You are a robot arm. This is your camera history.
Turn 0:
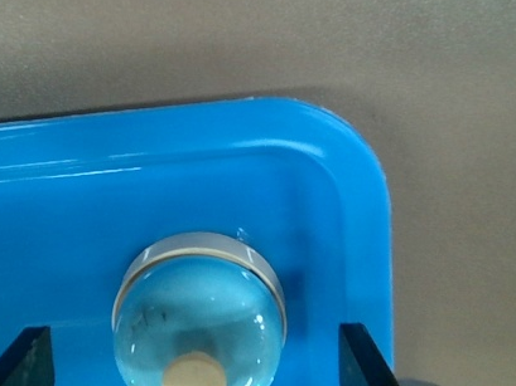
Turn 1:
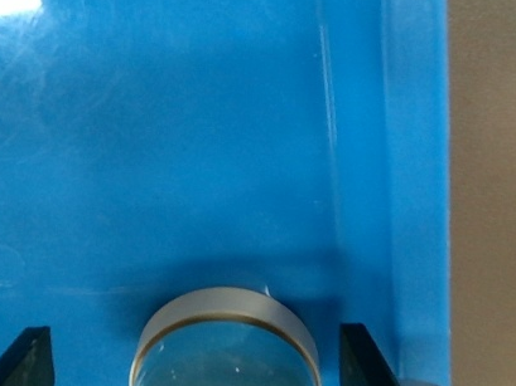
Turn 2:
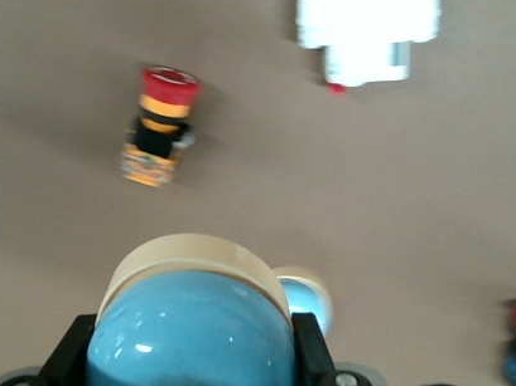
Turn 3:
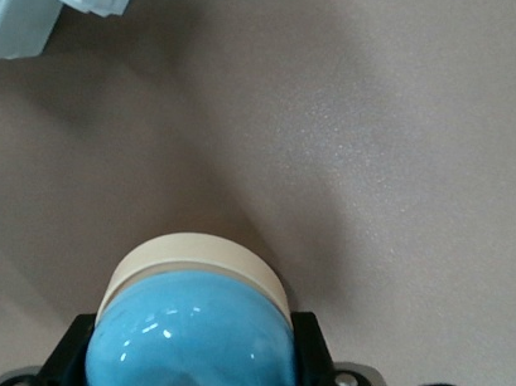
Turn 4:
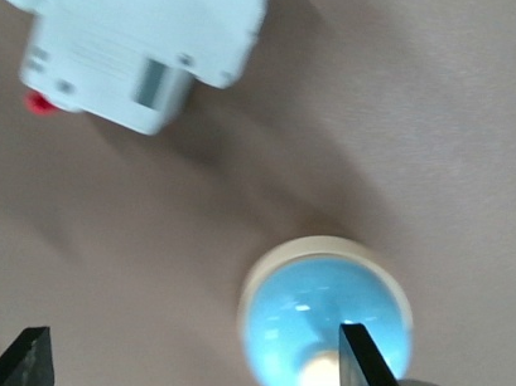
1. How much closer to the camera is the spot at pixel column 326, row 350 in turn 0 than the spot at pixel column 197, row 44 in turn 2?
5.1 inches
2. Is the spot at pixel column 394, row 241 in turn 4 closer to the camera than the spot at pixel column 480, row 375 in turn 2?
yep
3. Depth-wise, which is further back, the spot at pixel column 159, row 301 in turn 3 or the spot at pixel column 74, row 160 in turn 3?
the spot at pixel column 74, row 160 in turn 3
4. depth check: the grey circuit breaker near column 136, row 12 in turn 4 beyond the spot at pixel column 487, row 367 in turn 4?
nope
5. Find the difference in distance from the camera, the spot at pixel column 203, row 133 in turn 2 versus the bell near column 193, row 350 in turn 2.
8.8 inches
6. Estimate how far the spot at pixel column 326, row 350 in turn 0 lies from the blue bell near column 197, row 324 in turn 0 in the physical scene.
2.5 inches
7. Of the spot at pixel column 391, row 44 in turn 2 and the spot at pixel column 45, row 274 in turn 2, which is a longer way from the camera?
the spot at pixel column 45, row 274 in turn 2
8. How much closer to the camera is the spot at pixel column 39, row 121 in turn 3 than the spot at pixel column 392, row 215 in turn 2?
8.7 inches
